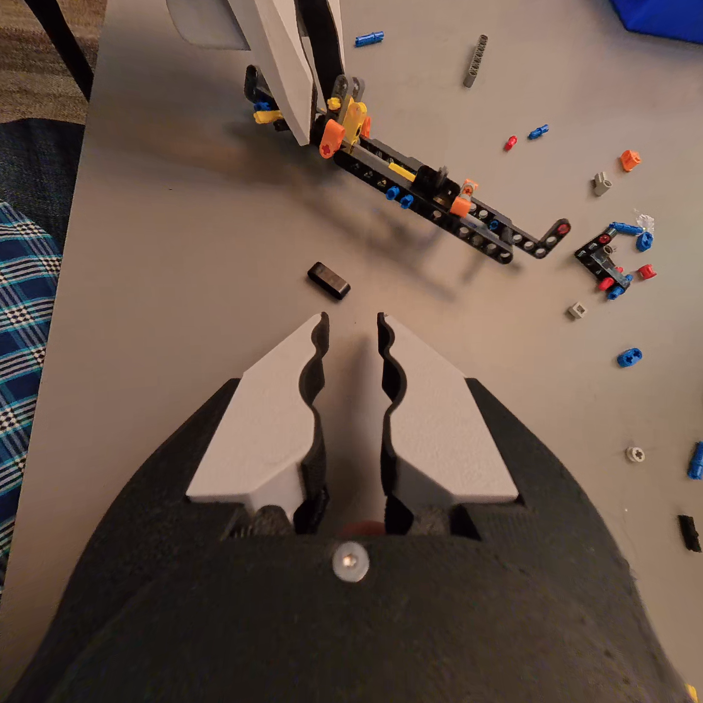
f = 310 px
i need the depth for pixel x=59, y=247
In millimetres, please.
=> 157mm.
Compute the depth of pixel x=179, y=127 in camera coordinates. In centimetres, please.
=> 18.1cm.
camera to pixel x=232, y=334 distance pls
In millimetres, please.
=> 153mm.
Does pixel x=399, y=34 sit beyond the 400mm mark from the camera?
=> No.
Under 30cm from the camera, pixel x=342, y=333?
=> Yes.
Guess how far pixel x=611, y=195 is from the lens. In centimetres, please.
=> 23.0cm.
